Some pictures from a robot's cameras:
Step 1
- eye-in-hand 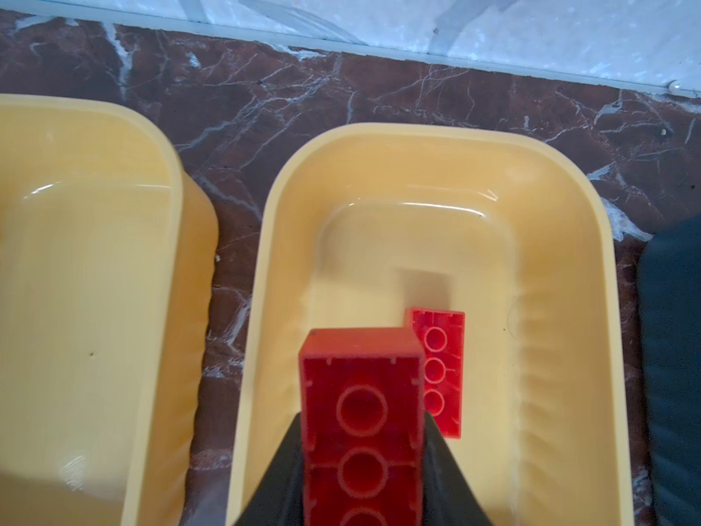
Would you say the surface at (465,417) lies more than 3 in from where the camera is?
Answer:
Yep.
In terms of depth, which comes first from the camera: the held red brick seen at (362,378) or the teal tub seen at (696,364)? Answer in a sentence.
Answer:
The nearer one is the held red brick.
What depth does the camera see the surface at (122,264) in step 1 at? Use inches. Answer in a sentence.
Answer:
It's about 8.0 in away.
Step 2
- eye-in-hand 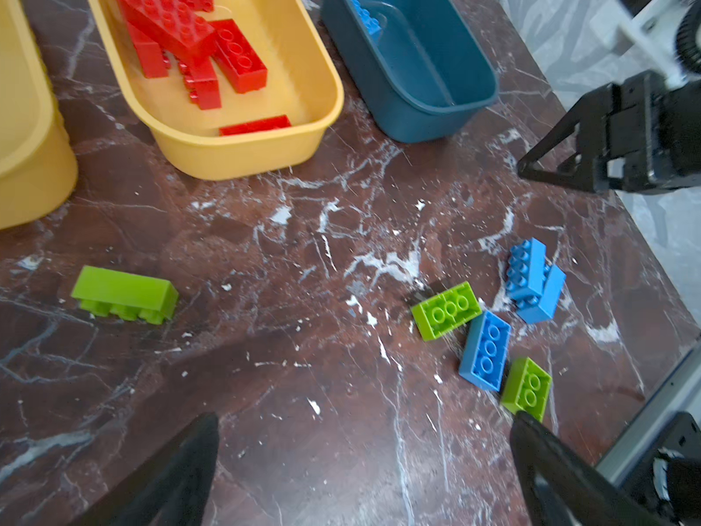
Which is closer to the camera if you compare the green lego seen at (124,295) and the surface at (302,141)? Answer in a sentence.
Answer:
The green lego seen at (124,295) is closer.
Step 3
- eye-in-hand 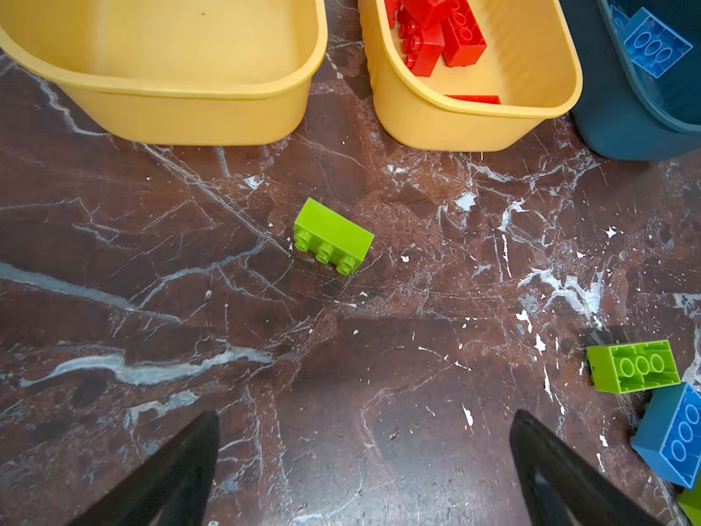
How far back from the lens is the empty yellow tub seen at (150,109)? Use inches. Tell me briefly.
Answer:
6.6 in, roughly.
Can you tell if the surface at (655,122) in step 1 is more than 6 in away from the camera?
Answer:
Yep.
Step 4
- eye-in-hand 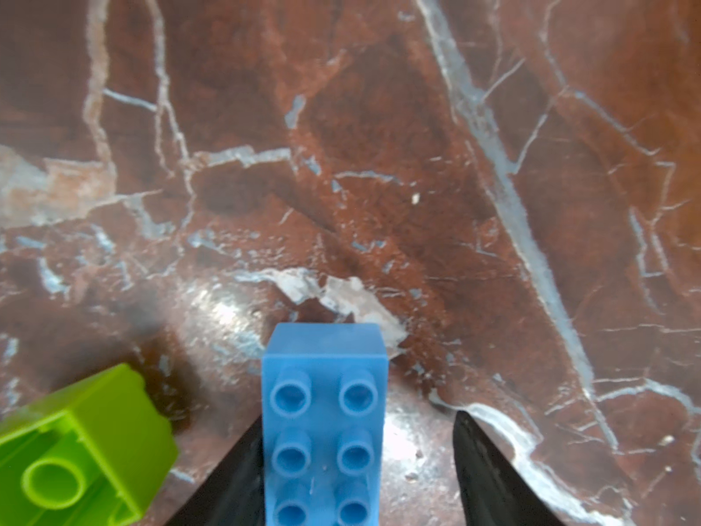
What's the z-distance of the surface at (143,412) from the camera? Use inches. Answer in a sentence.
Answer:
Its depth is about 3.4 in.
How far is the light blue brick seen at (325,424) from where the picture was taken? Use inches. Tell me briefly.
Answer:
2.9 in or so.
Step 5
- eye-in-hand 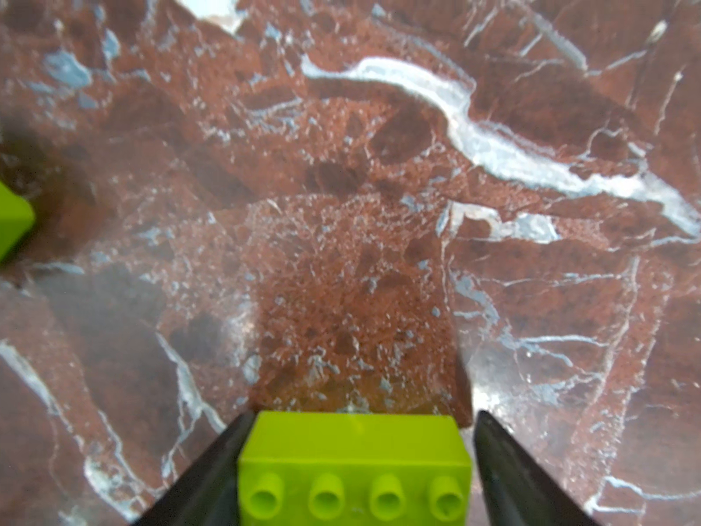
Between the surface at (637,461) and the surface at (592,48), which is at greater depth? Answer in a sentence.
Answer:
I'd go with the surface at (637,461).
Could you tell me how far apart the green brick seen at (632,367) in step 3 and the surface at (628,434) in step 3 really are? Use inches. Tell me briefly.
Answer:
Straight line: 2.1 in.
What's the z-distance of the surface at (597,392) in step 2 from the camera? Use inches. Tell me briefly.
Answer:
Estimated at 13.0 in.
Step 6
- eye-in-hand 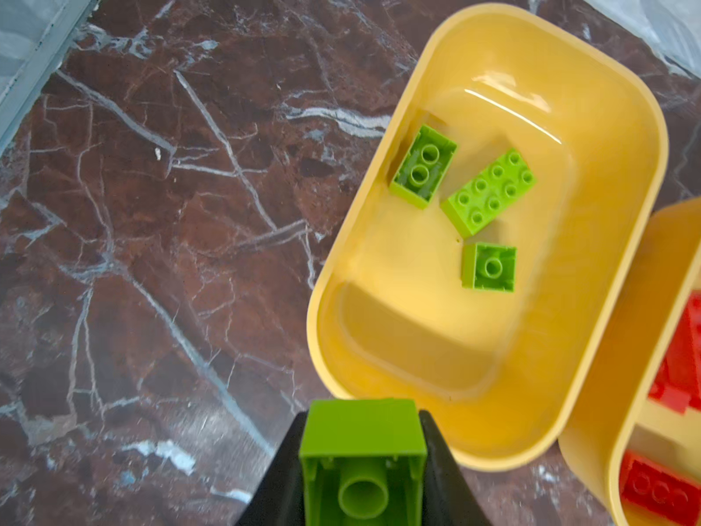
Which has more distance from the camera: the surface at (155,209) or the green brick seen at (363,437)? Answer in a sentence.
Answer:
The surface at (155,209) is the more distant one.
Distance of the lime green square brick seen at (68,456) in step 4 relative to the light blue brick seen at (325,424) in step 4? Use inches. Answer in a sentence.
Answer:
My estimate is 2.4 in.
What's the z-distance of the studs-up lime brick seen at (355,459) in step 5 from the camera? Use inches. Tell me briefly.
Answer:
Around 3.1 in.
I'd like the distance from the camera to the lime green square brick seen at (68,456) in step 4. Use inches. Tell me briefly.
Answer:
Looks like 2.9 in.
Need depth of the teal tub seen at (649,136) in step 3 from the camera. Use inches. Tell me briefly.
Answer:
Somewhere near 9.9 in.
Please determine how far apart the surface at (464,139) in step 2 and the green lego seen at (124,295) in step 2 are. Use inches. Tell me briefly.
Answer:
Roughly 16.0 in.
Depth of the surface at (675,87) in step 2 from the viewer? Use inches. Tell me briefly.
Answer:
Depth: 7.4 in.
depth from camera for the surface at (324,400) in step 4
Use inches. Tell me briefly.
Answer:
2.9 in or so.
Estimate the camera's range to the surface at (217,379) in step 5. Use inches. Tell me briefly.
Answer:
Roughly 3.8 in.
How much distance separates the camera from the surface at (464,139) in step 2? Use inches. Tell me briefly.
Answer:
15.8 in.
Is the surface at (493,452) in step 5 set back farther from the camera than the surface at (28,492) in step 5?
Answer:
Nope.
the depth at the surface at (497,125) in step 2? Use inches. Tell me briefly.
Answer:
Roughly 17.2 in from the viewpoint.
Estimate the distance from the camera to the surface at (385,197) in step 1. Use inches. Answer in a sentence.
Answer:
It's 7.7 in away.
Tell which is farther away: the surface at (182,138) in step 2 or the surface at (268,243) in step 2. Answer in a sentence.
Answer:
The more distant is the surface at (268,243) in step 2.
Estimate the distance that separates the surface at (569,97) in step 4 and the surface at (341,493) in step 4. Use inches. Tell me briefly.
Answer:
4.6 in or so.
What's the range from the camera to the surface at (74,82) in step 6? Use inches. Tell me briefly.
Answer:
Looks like 9.5 in.
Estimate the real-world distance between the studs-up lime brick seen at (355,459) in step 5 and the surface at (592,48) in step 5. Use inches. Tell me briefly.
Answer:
Roughly 4.8 in in a straight line.
